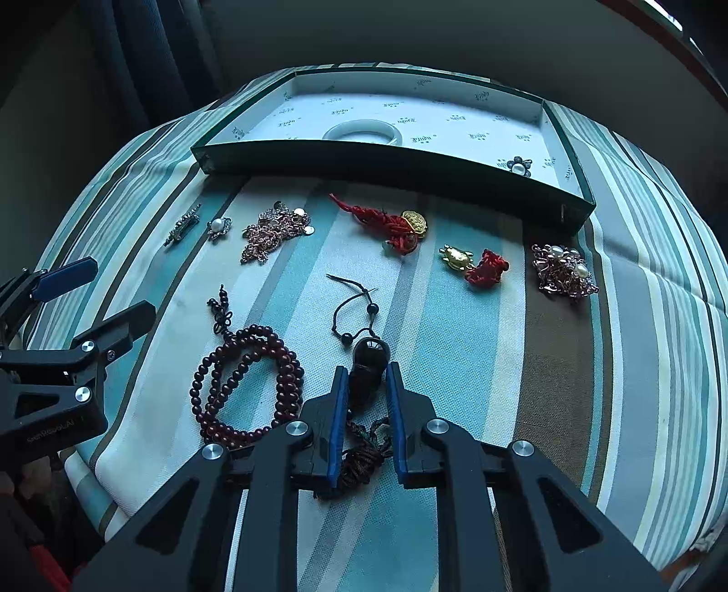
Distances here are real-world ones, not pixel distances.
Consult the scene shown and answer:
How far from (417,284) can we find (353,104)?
0.248 meters

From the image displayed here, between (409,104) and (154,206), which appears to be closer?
(154,206)

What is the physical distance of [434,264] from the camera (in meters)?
0.154

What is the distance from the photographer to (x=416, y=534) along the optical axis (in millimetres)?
92

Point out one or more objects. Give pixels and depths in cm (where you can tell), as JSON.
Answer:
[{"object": "dark pendant", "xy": [366, 374], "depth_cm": 11.9}, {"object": "striped cloth", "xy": [478, 364], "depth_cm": 12.6}, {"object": "dark red bead strand", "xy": [248, 387]}]

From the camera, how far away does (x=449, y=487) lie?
5.4 cm

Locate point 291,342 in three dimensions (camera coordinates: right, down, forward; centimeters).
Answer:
(-3.9, 1.9, 13.8)

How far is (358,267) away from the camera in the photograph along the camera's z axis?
156 millimetres

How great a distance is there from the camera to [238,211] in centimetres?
18.7

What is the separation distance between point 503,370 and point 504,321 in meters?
0.027

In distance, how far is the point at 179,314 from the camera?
150 millimetres

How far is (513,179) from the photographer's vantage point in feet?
0.460

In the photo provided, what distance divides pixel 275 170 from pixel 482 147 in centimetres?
18.2

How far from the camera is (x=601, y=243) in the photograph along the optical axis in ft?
0.511

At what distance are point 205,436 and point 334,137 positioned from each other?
9.73 inches

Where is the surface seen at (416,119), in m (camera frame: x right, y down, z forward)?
(0.050, -0.188, 0.234)

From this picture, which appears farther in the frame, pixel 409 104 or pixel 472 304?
pixel 409 104

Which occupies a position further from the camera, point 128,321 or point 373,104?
point 373,104
